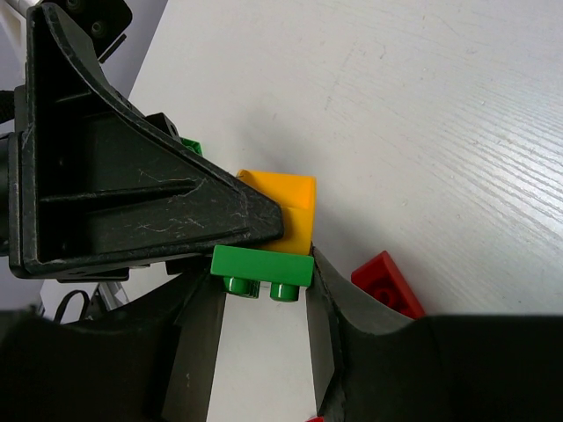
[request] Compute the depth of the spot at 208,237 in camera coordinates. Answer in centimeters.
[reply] 11.9 cm
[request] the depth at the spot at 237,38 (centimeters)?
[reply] 41.0 cm
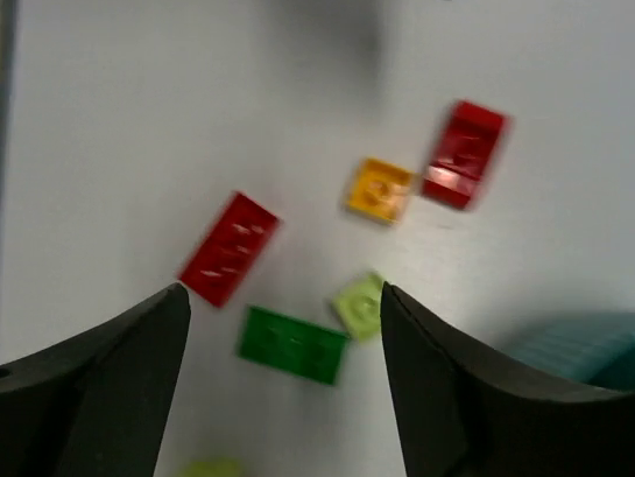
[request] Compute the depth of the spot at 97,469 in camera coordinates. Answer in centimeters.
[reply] 8.5 cm
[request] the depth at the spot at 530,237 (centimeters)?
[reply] 28.5 cm
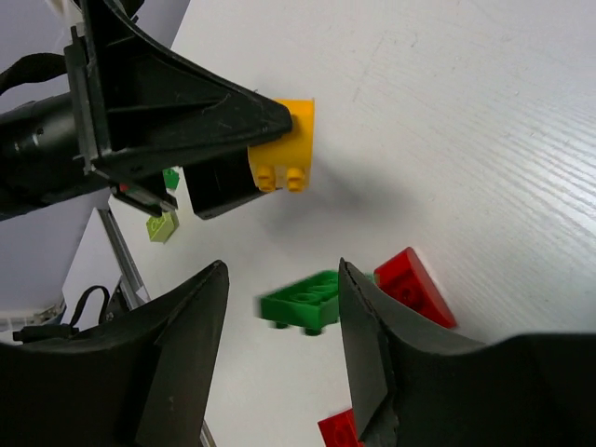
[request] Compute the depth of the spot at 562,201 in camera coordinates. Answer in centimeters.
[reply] 21.5 cm
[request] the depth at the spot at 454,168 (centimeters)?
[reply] 25.9 cm
